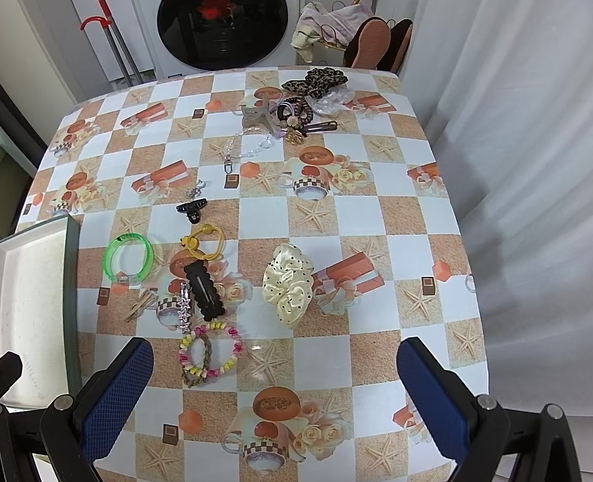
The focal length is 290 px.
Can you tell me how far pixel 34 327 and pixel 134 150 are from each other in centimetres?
34.6

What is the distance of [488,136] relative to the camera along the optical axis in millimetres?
488

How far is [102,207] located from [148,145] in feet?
0.445

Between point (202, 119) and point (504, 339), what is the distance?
72.4 centimetres

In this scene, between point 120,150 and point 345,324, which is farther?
point 120,150

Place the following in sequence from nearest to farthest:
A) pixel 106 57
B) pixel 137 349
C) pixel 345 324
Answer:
pixel 137 349, pixel 345 324, pixel 106 57

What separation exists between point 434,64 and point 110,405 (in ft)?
2.889

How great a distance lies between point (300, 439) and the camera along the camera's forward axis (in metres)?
0.268

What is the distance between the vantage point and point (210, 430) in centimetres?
26.7

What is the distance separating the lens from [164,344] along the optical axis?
30.7 centimetres

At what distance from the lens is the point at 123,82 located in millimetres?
1000

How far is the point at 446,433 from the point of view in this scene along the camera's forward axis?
2.52 inches

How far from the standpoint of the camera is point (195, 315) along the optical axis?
32.5 cm

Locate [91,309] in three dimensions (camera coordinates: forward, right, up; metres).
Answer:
(0.317, -0.281, -0.092)

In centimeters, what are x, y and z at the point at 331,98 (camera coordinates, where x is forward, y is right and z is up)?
(47.1, 6.6, 25.4)

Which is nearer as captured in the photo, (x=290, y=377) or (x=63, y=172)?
(x=290, y=377)

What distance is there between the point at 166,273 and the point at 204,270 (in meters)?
0.054

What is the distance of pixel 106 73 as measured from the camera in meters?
0.912

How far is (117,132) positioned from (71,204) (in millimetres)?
168

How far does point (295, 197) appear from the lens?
15.78 inches

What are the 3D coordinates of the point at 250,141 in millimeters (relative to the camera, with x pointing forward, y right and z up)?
(443, -71, 160)

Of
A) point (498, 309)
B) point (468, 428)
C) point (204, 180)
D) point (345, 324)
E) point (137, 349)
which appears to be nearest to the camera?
point (468, 428)

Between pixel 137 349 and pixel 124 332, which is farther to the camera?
pixel 124 332
